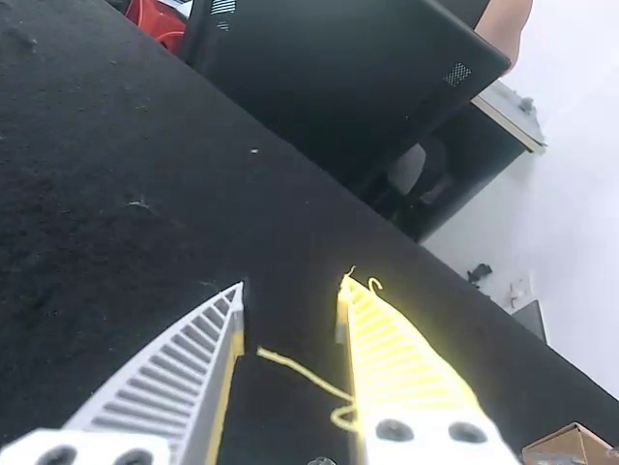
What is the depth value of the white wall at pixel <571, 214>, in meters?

It's roughly 1.616 m from the lens.

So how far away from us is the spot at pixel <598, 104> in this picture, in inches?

Roughly 60.1 in from the viewpoint.

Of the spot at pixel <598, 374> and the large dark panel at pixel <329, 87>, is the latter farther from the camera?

No

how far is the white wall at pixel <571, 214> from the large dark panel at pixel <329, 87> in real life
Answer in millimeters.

Best guess: 1325 mm.

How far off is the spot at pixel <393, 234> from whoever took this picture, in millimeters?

About 479 mm.

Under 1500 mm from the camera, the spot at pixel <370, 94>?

Yes

